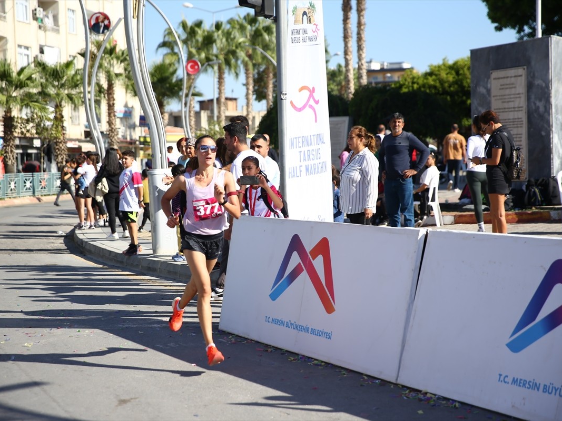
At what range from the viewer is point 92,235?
15.6m

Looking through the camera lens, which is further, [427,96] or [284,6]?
[427,96]

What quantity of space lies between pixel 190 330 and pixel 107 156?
8.39m

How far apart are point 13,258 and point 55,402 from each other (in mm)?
9013

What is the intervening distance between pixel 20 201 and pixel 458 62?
4017cm

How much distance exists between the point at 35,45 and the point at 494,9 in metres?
30.0

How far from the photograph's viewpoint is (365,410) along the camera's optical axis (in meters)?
4.60

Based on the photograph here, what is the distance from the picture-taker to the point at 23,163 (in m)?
46.0

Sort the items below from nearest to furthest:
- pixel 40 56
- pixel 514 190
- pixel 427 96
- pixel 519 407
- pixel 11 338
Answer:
pixel 519 407 < pixel 11 338 < pixel 514 190 < pixel 427 96 < pixel 40 56

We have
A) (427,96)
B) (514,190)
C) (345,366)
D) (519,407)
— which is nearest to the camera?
(519,407)

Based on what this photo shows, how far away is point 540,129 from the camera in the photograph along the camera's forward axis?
1534 centimetres

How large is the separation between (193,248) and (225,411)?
5.39 ft

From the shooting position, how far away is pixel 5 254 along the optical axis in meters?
13.8

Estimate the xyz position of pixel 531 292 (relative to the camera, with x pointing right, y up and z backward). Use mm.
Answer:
(1513, -498, -4392)

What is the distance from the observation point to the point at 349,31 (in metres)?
41.0

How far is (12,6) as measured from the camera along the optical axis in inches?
1821

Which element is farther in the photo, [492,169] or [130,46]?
[130,46]

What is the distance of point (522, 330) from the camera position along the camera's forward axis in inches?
173

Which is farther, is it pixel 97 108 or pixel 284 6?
pixel 97 108

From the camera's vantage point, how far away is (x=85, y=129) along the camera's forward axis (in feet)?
178

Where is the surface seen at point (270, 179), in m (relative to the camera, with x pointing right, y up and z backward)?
(-0.11, 0.35, -8.12)

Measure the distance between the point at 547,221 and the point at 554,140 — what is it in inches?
86.2

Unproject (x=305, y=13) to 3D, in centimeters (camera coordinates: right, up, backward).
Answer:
(27, 215, -790)
